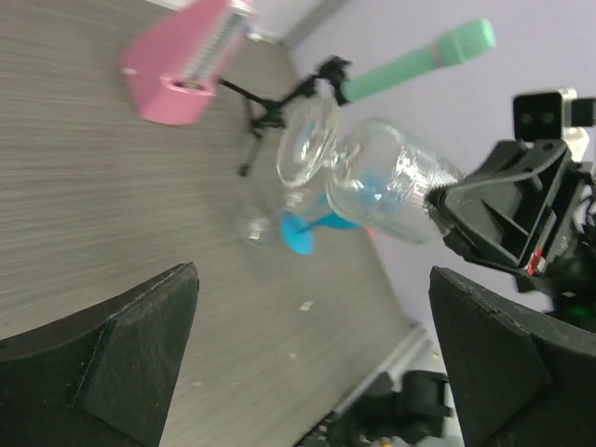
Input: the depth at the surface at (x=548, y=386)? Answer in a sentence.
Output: The distance from the camera to the surface at (x=548, y=386) comes out to 7.0 cm.
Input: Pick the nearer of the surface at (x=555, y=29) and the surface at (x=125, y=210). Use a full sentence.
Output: Of the surface at (x=555, y=29) and the surface at (x=125, y=210), the shallower in depth is the surface at (x=125, y=210).
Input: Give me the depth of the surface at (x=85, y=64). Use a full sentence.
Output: Seen from the camera, the surface at (x=85, y=64) lies at a depth of 52.8 cm.
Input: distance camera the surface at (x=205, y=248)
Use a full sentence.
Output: The camera is separated from the surface at (x=205, y=248) by 54.8 cm.
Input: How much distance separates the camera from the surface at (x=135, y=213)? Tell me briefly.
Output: The surface at (x=135, y=213) sits 49.5 cm from the camera.
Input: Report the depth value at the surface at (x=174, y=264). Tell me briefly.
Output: The depth of the surface at (x=174, y=264) is 50.6 cm.
